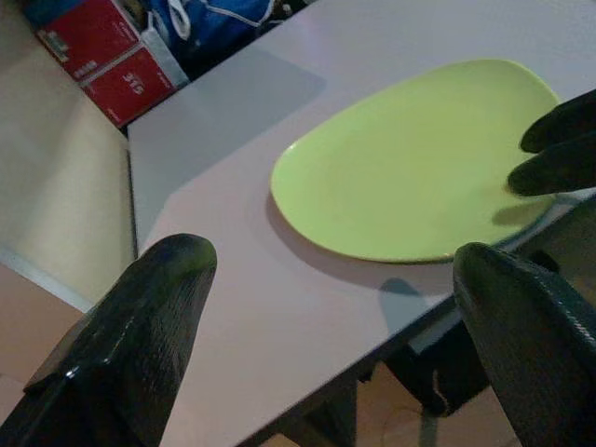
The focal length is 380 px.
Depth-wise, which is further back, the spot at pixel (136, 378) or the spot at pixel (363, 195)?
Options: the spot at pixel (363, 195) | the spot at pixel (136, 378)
the spot at pixel (363, 195)
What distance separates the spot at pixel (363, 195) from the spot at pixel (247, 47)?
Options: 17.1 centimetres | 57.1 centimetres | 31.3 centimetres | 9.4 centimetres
57.1 centimetres
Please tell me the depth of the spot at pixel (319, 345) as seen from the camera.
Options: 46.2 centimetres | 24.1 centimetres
24.1 centimetres
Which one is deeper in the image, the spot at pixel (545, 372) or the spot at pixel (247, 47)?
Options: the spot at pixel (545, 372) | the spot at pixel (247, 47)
the spot at pixel (247, 47)
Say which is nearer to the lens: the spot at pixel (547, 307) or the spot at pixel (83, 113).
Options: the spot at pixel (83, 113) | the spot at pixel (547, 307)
the spot at pixel (547, 307)
